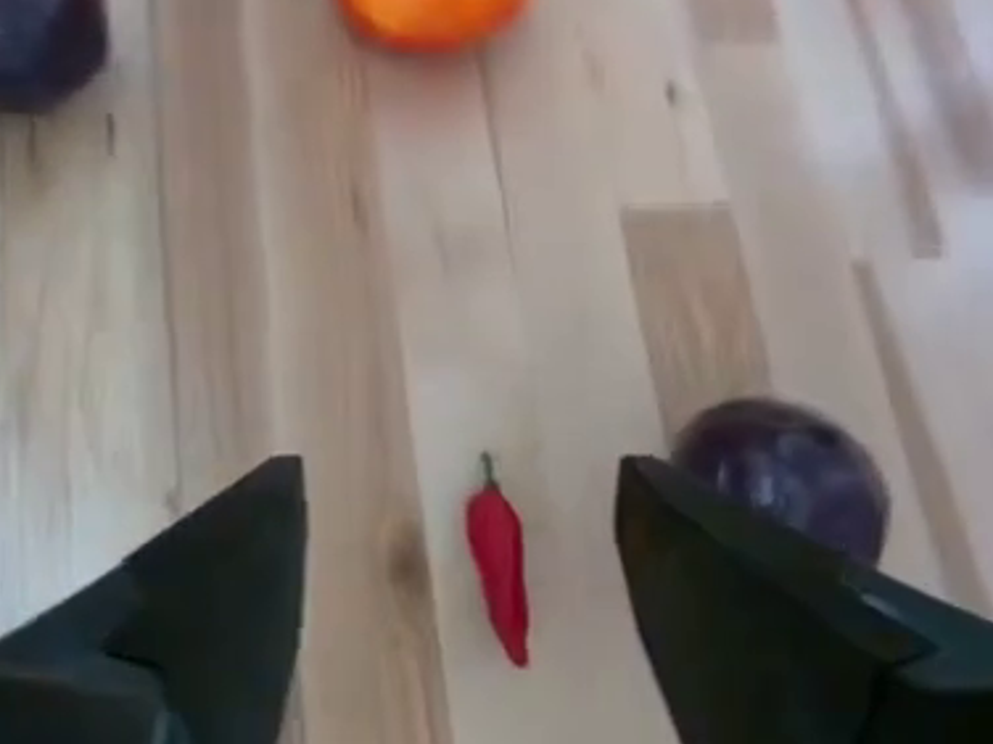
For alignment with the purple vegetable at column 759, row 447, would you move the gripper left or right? Right.
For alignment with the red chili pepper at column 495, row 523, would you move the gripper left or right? Right.
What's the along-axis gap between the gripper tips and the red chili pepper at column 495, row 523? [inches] 5.4 inches.
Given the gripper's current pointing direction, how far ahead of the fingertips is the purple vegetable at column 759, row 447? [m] 0.125 meters.
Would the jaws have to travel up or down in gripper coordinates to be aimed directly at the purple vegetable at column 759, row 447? Down.
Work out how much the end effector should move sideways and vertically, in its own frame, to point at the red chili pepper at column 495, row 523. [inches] Right 0.9 inches, then down 3.4 inches.
